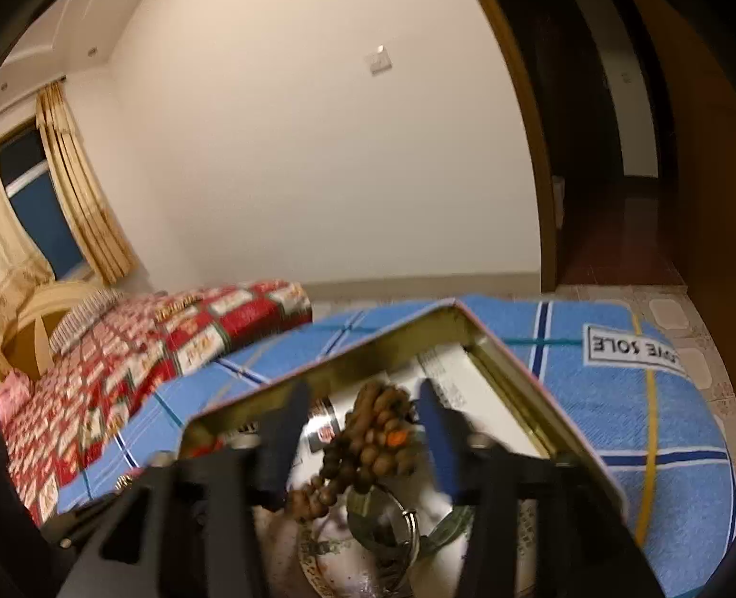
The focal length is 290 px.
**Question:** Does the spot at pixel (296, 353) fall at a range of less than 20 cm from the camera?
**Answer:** No.

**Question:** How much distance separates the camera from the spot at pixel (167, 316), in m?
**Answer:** Approx. 0.559 m.

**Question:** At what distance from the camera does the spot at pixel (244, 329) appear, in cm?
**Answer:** Approx. 40.8 cm.

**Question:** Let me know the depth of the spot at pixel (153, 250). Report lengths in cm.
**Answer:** Approx. 181.7 cm.

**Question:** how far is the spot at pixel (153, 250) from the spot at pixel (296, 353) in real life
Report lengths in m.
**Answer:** Approx. 2.292 m.

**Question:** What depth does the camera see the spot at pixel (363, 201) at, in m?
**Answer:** Approx. 1.218 m.

